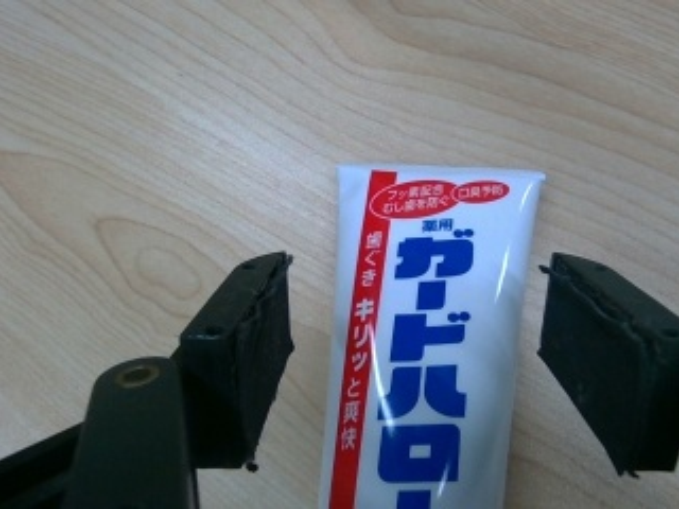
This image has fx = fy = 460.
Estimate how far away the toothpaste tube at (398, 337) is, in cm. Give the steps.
Real size ≈ 4.6 cm
Endpoints: (333, 334), (515, 344)
Size in the image = sqrt((515 - 333)^2 + (344 - 334)^2) = 182 px
Depth = focal length * real size / size in the image = 460 * 4.6 / 182 = 11.6 cm
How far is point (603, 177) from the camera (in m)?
0.143
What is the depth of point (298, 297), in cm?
14.3
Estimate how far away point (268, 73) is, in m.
0.162
